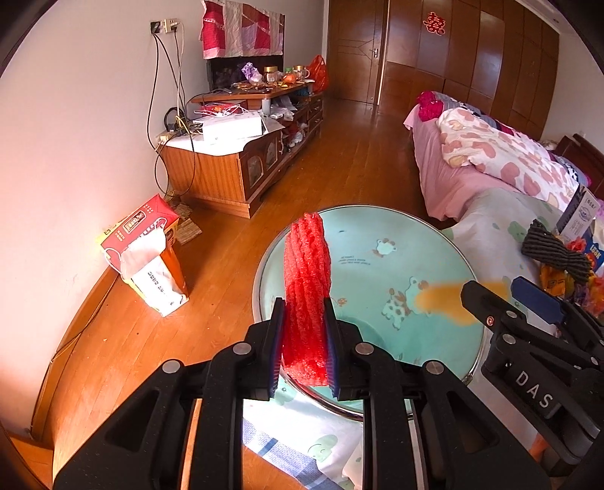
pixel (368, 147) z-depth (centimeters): 185
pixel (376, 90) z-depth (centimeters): 283
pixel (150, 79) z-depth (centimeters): 68
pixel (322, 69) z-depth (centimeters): 150
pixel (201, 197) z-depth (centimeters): 112
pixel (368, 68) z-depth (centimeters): 273
